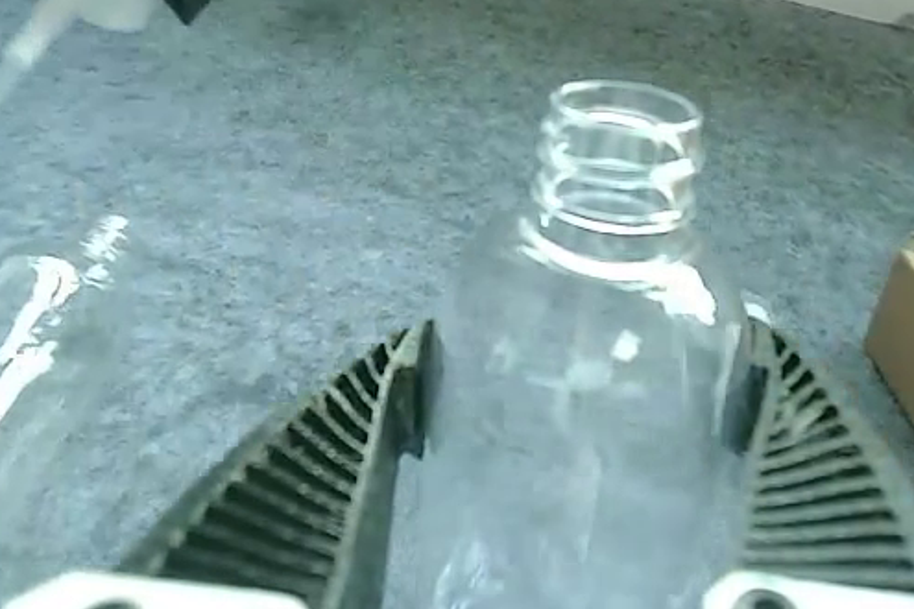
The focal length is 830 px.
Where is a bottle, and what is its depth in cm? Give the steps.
Pixel: (591, 364)
Edge pixels: (435, 344), (748, 375)
Size in the image = √((748 - 435)² + (375 - 344)²) = 315 px
Physical size ≈ 4.2 cm
Depth = focal length × physical size / size in the image = 830 × 4.2 / 315 = 11.1 cm
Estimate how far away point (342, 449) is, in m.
0.096
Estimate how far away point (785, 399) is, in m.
0.105
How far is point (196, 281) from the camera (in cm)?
25.8
